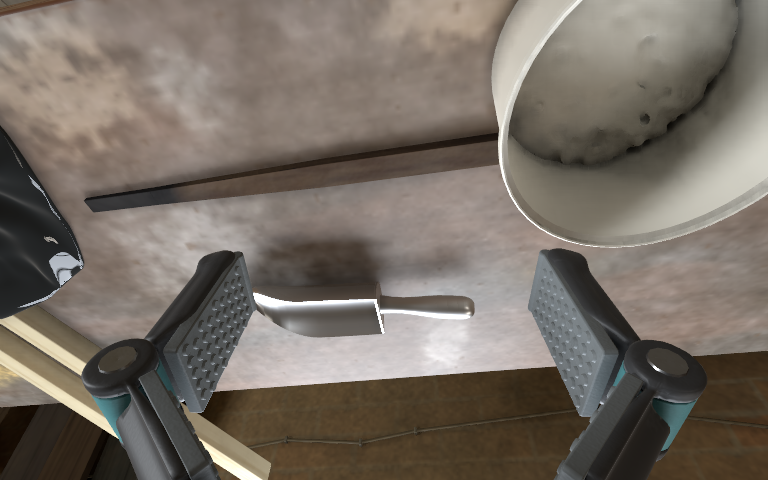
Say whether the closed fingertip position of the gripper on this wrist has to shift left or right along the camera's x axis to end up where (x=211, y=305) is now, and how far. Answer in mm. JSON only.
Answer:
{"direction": "left", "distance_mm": 50}

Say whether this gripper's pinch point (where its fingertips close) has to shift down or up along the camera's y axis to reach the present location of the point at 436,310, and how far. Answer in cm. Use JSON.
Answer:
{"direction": "down", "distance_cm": 5.1}

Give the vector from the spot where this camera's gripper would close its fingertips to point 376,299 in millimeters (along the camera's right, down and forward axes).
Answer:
(-9, 39, 208)

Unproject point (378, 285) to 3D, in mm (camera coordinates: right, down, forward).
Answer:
(-5, 42, 368)

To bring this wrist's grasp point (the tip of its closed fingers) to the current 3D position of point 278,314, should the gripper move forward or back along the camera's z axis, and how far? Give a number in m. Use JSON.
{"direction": "forward", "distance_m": 0.277}

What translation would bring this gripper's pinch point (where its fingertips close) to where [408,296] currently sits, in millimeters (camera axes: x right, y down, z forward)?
(23, 44, 264)

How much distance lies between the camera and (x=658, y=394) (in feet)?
0.27

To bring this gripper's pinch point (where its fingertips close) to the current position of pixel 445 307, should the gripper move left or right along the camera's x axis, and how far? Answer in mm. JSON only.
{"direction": "right", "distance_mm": 54}

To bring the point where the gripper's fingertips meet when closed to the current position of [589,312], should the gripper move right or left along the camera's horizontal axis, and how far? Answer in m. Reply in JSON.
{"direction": "right", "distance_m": 0.050}

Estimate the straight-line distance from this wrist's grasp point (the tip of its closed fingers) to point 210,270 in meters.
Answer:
0.06

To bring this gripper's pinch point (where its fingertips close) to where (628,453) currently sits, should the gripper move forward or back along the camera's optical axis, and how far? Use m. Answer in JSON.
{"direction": "back", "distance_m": 0.061}

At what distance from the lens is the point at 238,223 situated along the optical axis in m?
0.34

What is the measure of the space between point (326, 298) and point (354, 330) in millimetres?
74

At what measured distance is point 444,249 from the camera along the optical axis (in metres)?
0.35

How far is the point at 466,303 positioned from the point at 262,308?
0.21 meters

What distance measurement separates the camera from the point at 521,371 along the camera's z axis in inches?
45.99

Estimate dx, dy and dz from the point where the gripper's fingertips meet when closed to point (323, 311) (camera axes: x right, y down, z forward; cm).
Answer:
(-6.4, 6.0, 27.1)

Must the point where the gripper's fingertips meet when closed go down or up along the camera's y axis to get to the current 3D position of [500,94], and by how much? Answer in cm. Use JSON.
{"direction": "up", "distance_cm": 8.9}

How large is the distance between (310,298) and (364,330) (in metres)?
0.08

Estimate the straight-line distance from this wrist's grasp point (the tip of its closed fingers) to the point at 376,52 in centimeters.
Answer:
17.0
